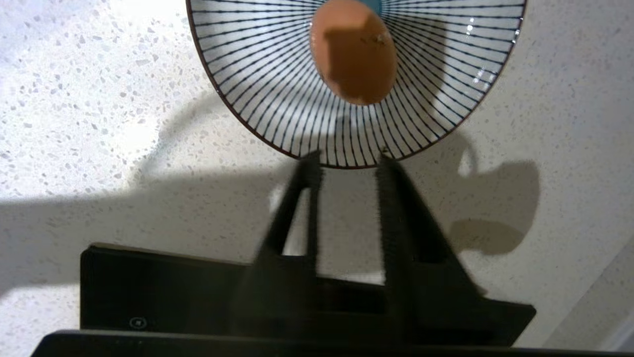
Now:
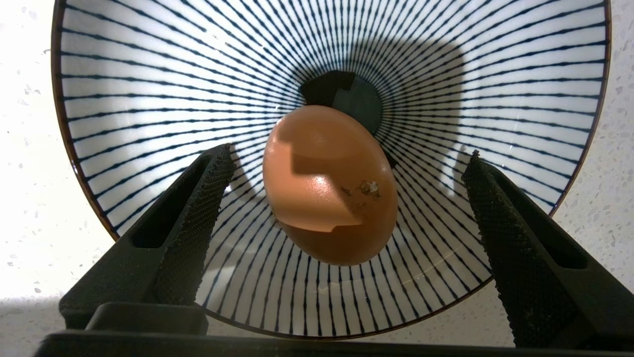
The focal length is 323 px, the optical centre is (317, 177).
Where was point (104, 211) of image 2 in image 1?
[218, 84]
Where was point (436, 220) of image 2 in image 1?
[429, 82]
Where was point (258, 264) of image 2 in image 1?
[310, 126]
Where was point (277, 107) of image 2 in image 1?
[310, 10]
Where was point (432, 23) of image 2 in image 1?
out of view
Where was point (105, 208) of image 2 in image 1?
[218, 82]
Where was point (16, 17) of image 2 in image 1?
out of view
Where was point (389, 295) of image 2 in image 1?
[401, 138]
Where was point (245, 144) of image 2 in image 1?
[292, 40]
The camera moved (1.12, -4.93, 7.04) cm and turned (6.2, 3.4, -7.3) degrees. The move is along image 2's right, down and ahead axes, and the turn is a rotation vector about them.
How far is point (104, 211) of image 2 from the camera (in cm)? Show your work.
In image 1: (218, 84)
Lens distortion: small
Corrected for the turn = (218, 84) rotated by (-6.2, -3.4, 7.3) degrees = (210, 107)
Parallax in x = 210 - 104 = 106 px
Pixels from centre = 210 - 317 = -107 px
Depth = (focal length · move right - pixels from centre · move ahead) / parallax = (323 · 1.12 - (-107) · 7.04) / 106 = (361.76 - (-753.28)) / 106 = 1115.04 / 106 = 10.5 cm
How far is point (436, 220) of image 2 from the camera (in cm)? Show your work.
In image 1: (429, 82)
Lens distortion: small
Corrected for the turn = (429, 82) rotated by (-6.2, -3.4, 7.3) degrees = (414, 133)
Parallax in y = 133 - 220 = -87 px
Pixels from centre = 133 - 177 = -44 px
Depth = (focal length · move down - pixels from centre · move ahead) / parallax = (323 · (-4.93) - (-44) · 7.04) / (-87) = (-1592.39 - (-309.76)) / (-87) = -1282.63 / (-87) = 14.7 cm
